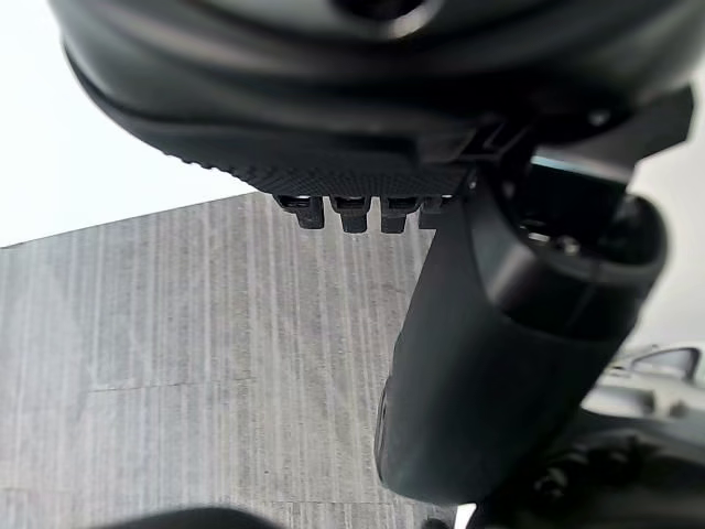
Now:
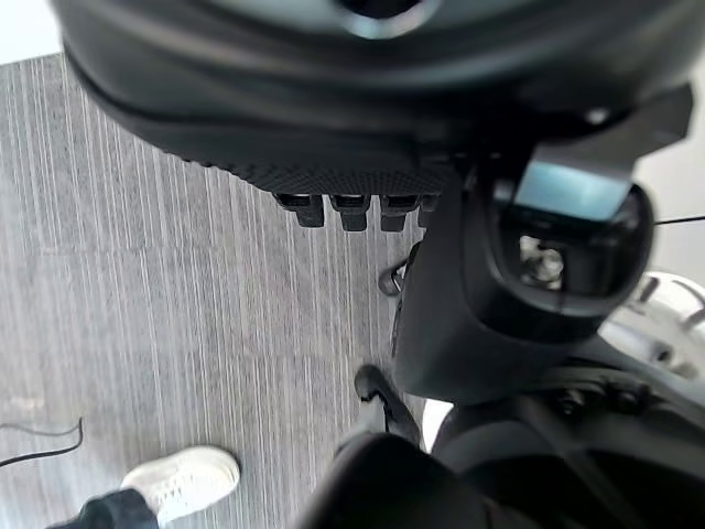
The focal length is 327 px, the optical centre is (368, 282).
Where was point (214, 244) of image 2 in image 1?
[253, 375]
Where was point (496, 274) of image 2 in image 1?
moved
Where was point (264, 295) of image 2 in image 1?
[301, 429]
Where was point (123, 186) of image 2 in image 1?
[175, 325]
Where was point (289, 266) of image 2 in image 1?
[326, 395]
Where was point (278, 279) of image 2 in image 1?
[315, 410]
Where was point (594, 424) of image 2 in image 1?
on the gripper
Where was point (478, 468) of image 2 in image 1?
out of view
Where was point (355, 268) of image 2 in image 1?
hidden
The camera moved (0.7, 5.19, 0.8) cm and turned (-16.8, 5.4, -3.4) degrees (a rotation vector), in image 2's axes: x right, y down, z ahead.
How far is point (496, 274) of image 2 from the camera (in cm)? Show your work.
Match in image 1: it moved, so can't triangulate
Estimated depth ~ 5.2 cm
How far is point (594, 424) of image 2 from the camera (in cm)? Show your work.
Match in image 1: it moves with the camera, so can't triangulate
Estimated depth ~ 6.5 cm
